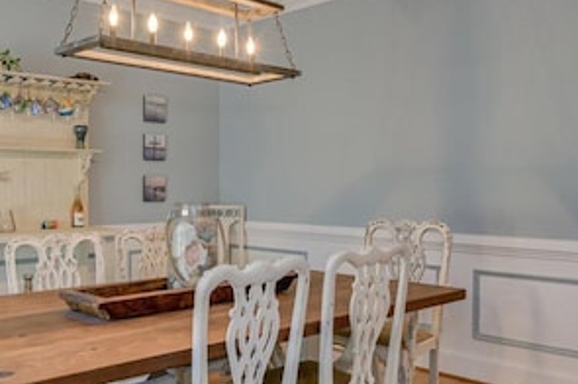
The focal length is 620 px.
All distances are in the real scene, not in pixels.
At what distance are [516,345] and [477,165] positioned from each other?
3.45 feet

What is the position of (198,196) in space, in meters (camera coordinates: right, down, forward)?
(-0.76, 0.04, 5.09)

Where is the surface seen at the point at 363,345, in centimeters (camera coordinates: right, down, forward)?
(24, 53, 220)

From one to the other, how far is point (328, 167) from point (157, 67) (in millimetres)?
2329

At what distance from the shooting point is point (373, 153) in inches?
172

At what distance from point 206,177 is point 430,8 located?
2147 millimetres

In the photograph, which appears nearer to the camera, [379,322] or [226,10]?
[379,322]

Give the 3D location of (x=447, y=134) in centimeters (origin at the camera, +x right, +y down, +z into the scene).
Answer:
(94, -36, 406)

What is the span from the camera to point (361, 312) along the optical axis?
214 cm

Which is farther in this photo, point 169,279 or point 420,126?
point 420,126

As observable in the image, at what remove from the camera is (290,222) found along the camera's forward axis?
4.83 meters

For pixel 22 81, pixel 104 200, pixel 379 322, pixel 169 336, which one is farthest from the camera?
pixel 104 200

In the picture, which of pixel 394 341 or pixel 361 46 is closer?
pixel 394 341

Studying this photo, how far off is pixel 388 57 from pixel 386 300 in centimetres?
245

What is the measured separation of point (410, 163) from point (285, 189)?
1059 millimetres

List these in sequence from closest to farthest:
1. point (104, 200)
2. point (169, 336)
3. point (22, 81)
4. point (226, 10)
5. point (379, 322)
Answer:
point (169, 336), point (379, 322), point (226, 10), point (22, 81), point (104, 200)

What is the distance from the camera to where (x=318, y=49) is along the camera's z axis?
183 inches

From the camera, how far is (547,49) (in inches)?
146

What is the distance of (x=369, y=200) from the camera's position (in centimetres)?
439

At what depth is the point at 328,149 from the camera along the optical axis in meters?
4.62

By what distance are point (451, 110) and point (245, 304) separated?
2.74 metres

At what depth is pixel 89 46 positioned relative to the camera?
80.3 inches

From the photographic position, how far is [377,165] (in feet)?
14.3
